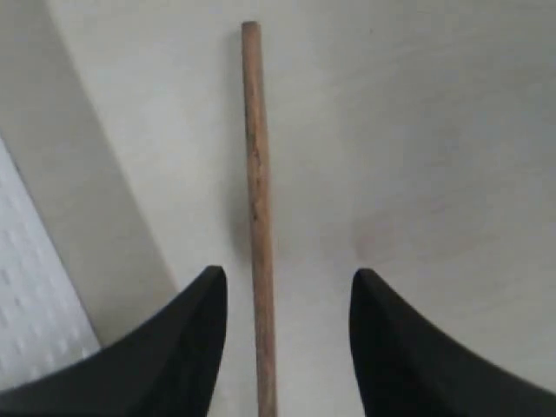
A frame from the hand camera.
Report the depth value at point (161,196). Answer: I'd estimate 14.9 cm.
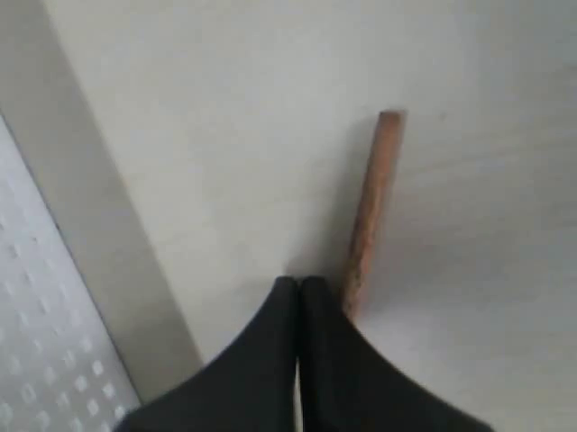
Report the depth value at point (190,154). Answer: I'd estimate 12.1 cm.
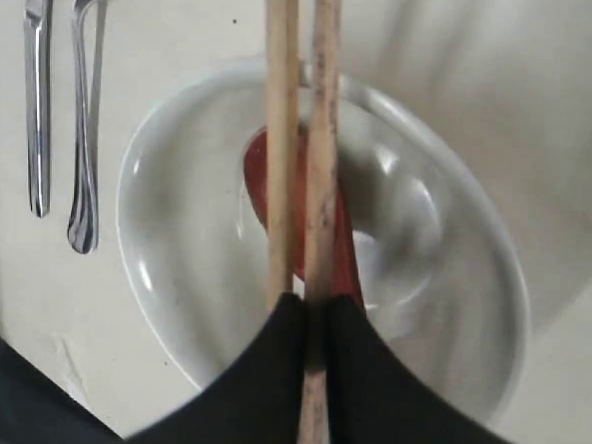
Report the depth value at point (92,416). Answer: I'd estimate 38.9 cm.
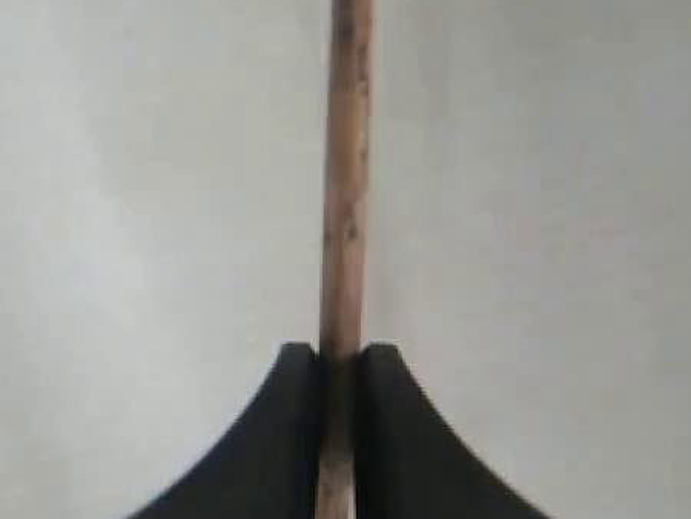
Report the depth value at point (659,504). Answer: I'd estimate 21.1 cm.
